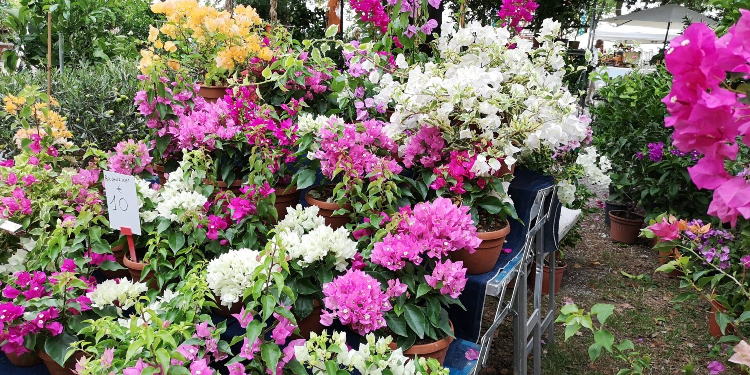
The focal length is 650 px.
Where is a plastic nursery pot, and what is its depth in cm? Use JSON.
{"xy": [429, 348], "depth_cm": 174.8}
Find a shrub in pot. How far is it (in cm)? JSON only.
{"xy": [407, 279], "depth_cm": 180.3}
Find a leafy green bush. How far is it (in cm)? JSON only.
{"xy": [633, 146], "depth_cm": 488.2}
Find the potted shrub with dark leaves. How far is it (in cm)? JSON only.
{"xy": [313, 260], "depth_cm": 177.1}
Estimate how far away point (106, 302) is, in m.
1.830
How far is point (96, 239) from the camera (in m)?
1.979
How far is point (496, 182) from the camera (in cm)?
203.3
